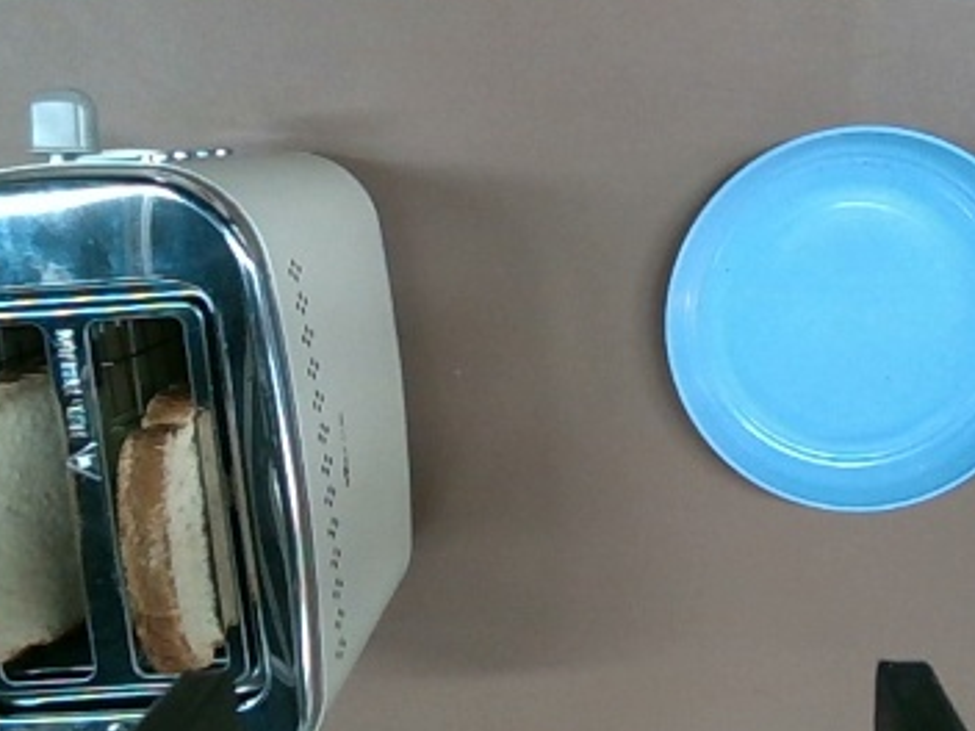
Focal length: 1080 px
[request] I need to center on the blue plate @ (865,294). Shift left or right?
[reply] Right, that's it.
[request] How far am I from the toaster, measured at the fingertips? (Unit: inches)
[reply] That's about 10.5 in.
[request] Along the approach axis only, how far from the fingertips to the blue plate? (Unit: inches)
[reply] The blue plate is 15.6 in ahead.
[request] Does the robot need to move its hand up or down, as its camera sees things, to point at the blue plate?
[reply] Nudge it up.
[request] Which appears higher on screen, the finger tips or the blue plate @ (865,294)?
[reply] In the image, the blue plate @ (865,294) appears higher than the finger tips.
